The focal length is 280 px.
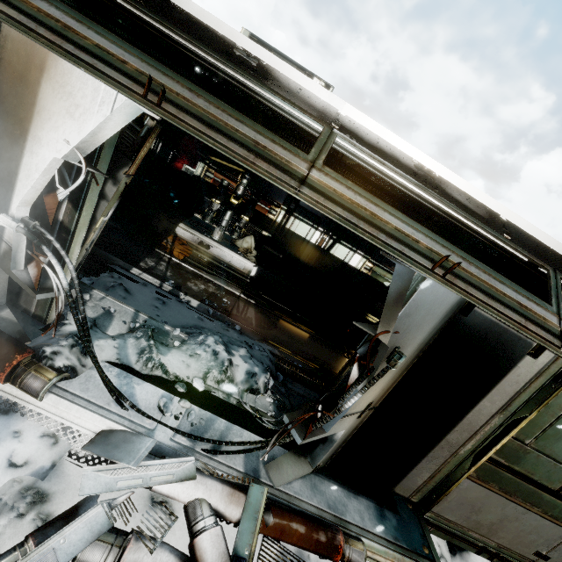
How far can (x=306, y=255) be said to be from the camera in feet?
37.2

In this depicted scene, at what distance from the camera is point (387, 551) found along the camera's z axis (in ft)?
10.2

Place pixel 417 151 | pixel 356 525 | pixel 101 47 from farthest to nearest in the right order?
pixel 417 151 → pixel 356 525 → pixel 101 47

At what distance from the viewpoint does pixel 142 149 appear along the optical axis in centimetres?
291

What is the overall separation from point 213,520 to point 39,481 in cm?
150

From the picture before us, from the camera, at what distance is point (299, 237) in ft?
36.6

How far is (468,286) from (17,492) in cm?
460

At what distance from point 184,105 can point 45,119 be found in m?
1.22

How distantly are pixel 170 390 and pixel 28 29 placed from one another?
3891 millimetres

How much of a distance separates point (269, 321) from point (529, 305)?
531 centimetres

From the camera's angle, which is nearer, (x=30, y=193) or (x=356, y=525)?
(x=30, y=193)

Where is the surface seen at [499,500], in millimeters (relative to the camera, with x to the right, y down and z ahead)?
(2824, 2836, 3637)

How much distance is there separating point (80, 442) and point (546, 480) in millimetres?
5362

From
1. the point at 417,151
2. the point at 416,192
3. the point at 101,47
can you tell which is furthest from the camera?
the point at 417,151

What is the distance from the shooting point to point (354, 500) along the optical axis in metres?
3.44

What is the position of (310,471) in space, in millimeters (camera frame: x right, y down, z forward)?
(357, 2317, 3408)

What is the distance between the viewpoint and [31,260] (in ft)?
9.00

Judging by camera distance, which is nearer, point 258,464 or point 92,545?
point 92,545

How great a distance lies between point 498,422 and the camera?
3457mm

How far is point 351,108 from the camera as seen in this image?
16.8 feet

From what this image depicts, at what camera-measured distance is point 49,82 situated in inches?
82.9

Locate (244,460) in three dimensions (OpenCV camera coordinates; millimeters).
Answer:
(-408, 2008, 3143)

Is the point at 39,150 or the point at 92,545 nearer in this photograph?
the point at 92,545
